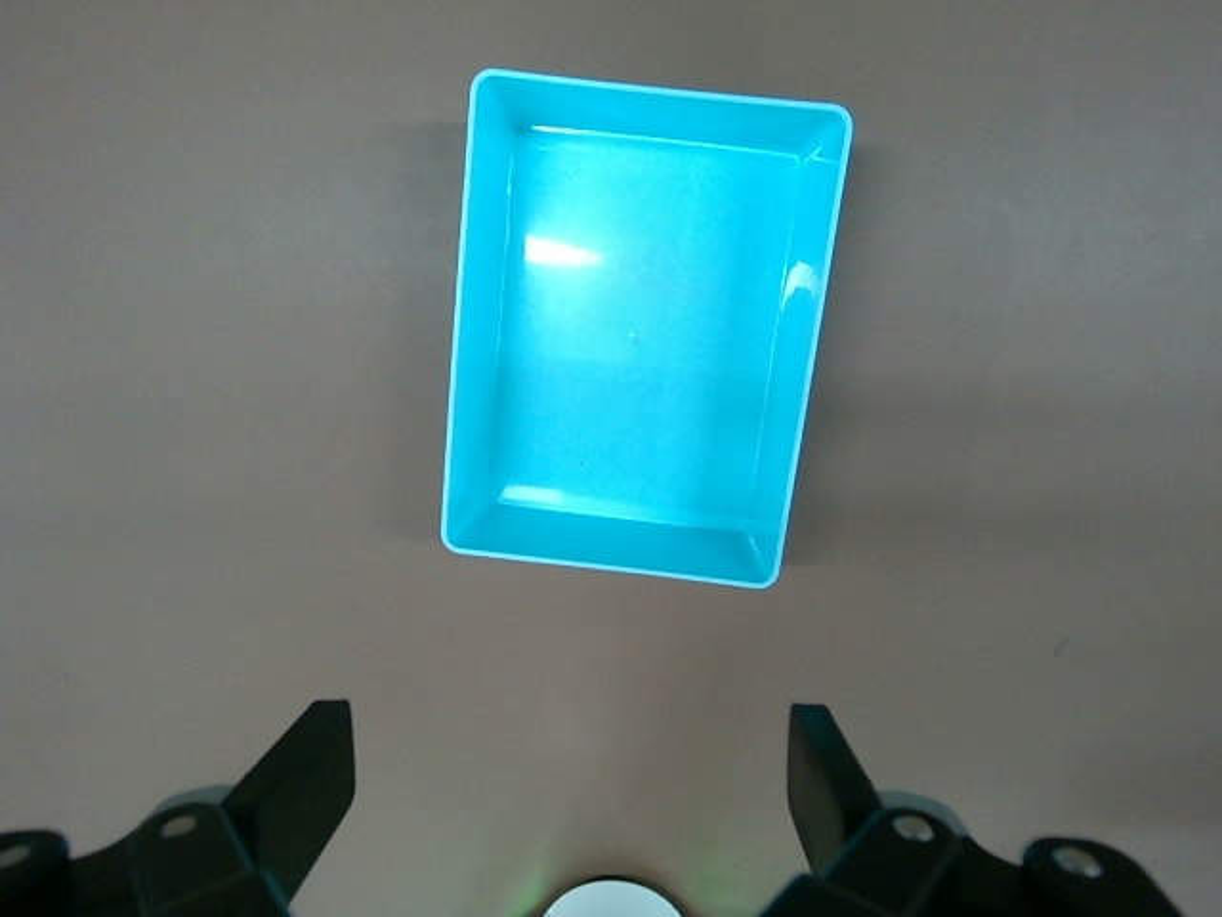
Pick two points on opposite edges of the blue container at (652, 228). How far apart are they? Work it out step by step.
True span ≈ 32.1 cm
Opposite edges: (614, 568), (663, 89)
Span in pixels = sqrt((663 - 614)^2 + (568 - 89)^2) = 481 px
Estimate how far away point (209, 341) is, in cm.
60.2
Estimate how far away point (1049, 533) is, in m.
0.614
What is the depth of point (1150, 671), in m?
0.637
